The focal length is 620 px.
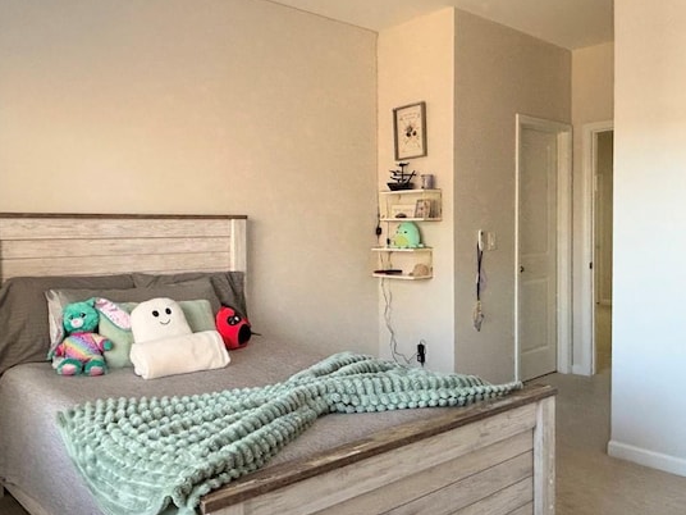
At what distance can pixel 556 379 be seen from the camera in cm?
487

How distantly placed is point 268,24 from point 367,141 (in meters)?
1.07

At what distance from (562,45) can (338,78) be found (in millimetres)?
1913

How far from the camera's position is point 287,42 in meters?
3.90

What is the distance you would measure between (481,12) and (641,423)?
2.68m

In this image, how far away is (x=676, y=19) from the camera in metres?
2.95

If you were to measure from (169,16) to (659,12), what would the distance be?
2.51 m

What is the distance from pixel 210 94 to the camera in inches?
139

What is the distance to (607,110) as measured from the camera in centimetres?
482

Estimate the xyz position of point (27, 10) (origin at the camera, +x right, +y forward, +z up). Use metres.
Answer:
(-1.48, 2.87, 1.15)

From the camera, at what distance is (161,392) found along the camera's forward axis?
7.21 feet

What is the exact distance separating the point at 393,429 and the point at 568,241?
12.3ft

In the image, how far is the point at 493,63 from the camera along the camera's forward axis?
4273 mm

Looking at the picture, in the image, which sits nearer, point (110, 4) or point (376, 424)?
point (376, 424)

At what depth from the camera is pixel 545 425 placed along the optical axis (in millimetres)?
2225

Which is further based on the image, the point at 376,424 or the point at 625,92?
the point at 625,92

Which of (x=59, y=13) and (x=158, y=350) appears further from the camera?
(x=59, y=13)

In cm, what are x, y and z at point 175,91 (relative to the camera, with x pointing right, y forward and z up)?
(-91, 337, 91)

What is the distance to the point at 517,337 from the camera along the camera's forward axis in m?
4.52

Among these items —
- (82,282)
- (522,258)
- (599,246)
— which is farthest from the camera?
(599,246)

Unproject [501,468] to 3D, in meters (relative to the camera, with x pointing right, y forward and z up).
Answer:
(0.53, 2.09, -0.71)

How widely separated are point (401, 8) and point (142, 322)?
2.62 m

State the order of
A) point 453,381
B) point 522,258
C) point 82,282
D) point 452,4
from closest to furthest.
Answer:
point 453,381 < point 82,282 < point 452,4 < point 522,258
